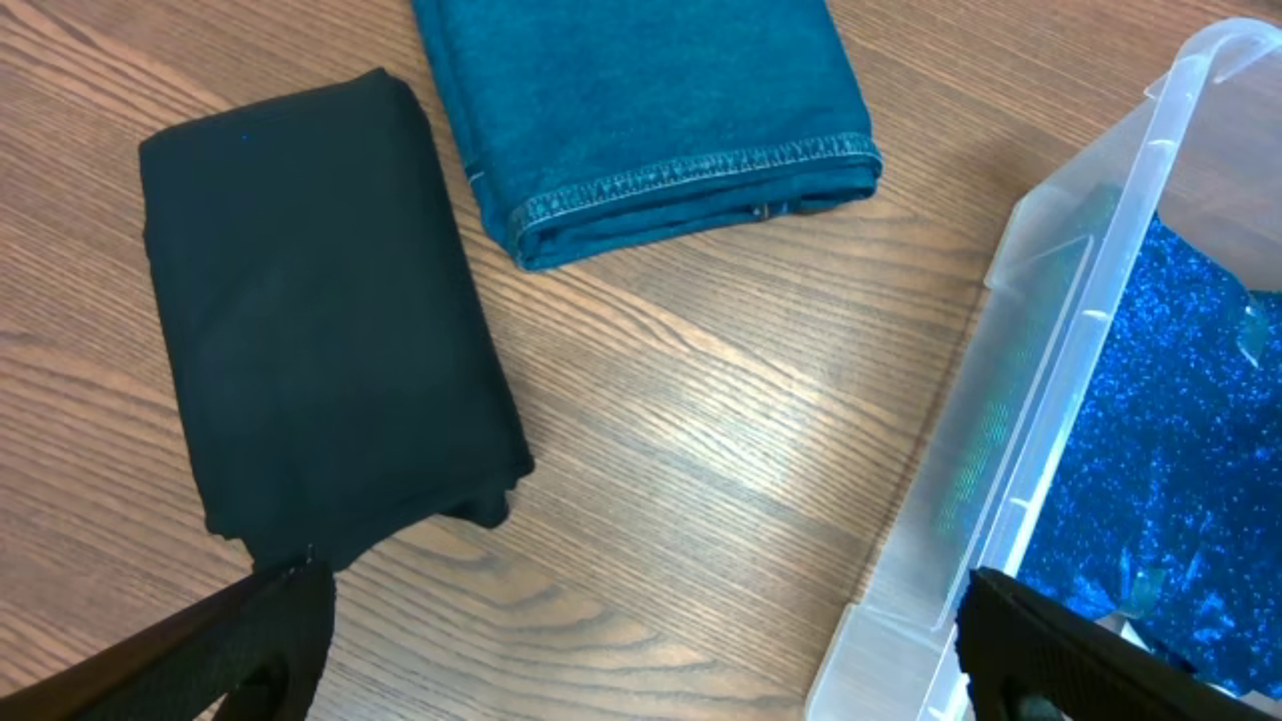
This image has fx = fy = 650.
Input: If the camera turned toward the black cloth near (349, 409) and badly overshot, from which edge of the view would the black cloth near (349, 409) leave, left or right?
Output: Right.
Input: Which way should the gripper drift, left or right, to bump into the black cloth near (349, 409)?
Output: Left.
